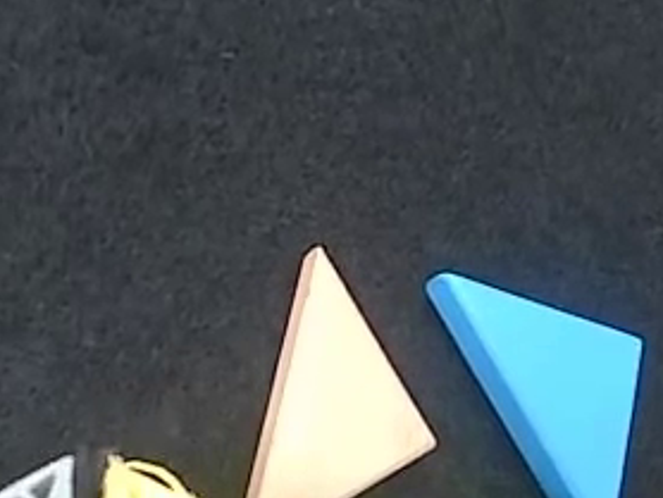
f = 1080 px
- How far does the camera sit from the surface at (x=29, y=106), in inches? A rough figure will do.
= 7
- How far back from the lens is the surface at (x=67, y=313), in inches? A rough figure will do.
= 6
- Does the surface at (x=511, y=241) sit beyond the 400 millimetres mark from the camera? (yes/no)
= no
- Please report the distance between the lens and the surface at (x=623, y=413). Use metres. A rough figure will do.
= 0.17
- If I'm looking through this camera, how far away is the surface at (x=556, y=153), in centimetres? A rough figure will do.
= 19
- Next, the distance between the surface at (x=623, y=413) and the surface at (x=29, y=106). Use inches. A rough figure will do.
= 4
